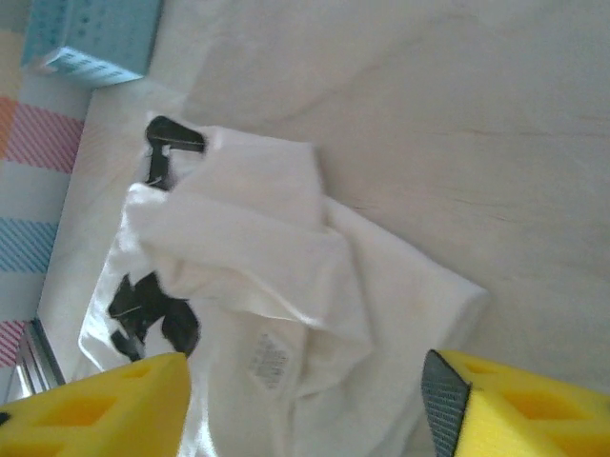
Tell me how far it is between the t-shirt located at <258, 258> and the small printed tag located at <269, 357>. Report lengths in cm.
Roughly 6.0 centimeters.
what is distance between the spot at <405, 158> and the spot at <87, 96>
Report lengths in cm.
My estimate is 58.0 centimeters.
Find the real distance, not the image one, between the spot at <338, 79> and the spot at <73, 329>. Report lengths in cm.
Just about 44.7 centimeters.
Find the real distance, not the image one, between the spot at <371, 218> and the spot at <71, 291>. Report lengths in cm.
Around 45.2 centimeters, point to point.
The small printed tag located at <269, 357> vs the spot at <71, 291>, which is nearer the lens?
The nearer one is the small printed tag located at <269, 357>.
